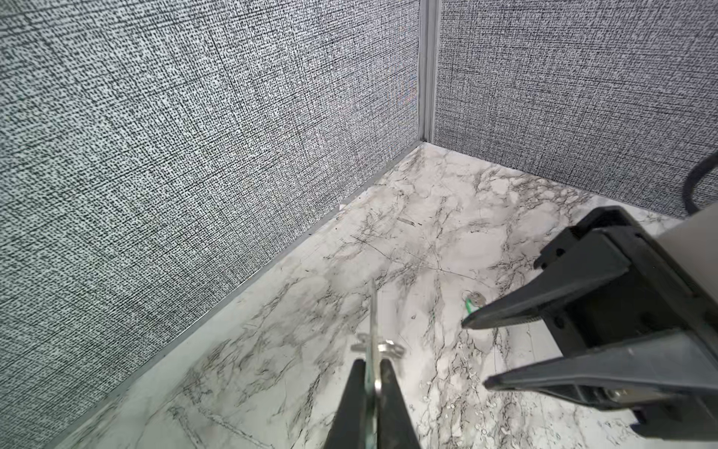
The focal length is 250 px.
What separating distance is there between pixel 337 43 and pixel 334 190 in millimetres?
280

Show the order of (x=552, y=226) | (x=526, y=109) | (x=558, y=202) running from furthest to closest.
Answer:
(x=526, y=109) > (x=558, y=202) > (x=552, y=226)

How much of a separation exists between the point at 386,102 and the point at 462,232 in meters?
0.37

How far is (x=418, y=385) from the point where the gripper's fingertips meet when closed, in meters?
0.29

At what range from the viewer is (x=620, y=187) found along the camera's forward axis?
55.8 cm

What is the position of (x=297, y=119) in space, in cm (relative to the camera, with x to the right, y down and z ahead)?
(-13.8, -19.9, 48.2)

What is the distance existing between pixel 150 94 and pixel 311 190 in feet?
0.98

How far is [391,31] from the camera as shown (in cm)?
56.4

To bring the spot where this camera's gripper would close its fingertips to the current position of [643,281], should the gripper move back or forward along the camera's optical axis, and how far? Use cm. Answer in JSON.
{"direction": "forward", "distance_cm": 2.4}

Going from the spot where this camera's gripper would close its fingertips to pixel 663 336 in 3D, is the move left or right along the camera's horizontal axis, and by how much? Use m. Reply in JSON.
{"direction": "right", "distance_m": 0.122}

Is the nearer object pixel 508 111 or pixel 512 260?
pixel 512 260

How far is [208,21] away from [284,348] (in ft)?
1.45

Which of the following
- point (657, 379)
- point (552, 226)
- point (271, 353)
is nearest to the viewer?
point (657, 379)

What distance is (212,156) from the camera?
1.303 ft

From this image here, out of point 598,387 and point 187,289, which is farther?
point 187,289

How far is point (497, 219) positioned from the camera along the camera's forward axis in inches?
20.42

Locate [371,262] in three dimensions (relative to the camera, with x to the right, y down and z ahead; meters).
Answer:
(0.005, 0.058, 0.487)

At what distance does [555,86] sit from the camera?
53.6cm

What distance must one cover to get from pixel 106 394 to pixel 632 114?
103.6 cm

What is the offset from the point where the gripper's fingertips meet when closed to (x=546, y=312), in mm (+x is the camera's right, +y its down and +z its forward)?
(110, -3, 62)

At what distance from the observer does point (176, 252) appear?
410 mm

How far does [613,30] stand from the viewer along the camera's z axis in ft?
1.45

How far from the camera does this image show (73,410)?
0.38 metres

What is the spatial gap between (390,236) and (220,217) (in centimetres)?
32.2

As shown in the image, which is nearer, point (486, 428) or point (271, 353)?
point (486, 428)

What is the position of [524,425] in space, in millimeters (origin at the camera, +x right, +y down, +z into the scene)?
(185, 218, 300)

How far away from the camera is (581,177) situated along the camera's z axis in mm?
597
